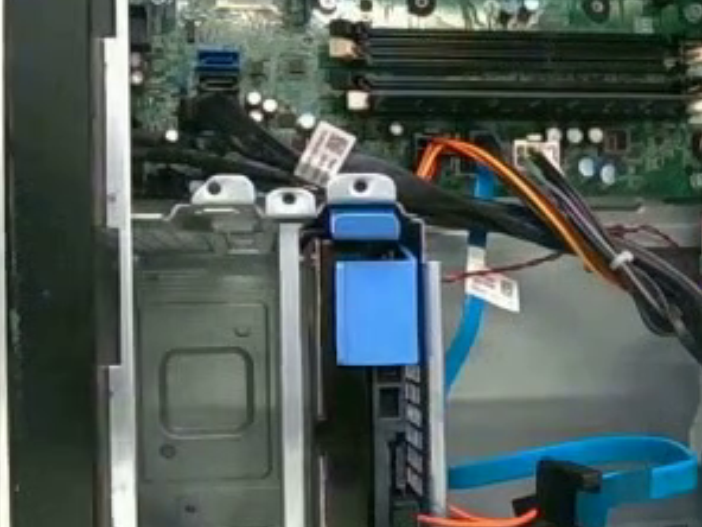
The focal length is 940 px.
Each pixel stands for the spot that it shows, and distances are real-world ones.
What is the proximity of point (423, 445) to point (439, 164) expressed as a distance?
14.3 cm

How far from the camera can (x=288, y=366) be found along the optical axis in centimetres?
23.8

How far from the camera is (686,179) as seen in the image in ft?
1.30

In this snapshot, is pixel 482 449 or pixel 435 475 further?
pixel 482 449

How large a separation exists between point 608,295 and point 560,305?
22 millimetres

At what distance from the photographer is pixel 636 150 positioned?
0.39m

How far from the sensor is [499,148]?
14.07 inches

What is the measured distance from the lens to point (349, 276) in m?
0.24

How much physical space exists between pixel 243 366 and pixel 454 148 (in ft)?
0.41

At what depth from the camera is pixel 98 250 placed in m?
0.22

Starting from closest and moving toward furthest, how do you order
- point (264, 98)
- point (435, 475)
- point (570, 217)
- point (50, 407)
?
point (50, 407) < point (435, 475) < point (570, 217) < point (264, 98)

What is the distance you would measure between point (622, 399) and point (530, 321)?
54 millimetres

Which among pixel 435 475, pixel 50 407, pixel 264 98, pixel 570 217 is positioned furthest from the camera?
pixel 264 98

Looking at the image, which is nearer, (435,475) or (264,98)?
(435,475)

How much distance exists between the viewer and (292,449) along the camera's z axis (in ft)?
0.78

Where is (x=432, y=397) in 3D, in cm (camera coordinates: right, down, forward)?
(2.2, 3.6, 24.8)

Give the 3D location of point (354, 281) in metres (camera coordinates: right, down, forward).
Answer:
(0.001, 0.005, 0.237)

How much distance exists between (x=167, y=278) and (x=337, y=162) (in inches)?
4.32

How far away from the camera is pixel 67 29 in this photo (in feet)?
0.71

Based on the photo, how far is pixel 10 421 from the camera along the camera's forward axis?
0.691 ft

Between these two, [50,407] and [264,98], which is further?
[264,98]

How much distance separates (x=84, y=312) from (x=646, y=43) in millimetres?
275

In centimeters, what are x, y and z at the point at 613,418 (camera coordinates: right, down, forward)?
(11.5, 6.8, 40.6)
